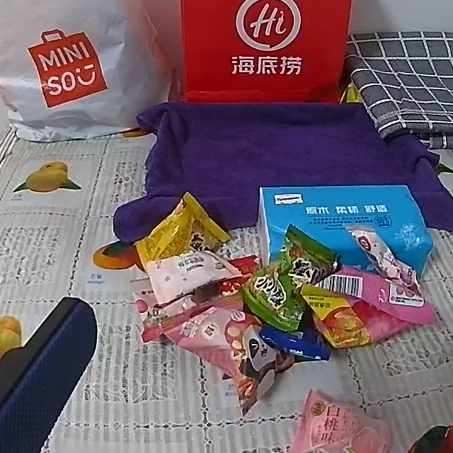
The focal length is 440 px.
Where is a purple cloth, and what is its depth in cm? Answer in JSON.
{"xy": [221, 153], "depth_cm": 55.9}
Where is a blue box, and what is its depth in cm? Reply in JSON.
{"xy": [320, 211], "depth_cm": 40.0}
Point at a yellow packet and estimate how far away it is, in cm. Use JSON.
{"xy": [186, 230], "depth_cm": 39.3}
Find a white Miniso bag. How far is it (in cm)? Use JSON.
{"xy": [64, 38], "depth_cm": 47.2}
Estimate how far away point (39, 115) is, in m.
0.53
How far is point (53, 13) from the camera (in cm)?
44.1
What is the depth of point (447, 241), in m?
0.46
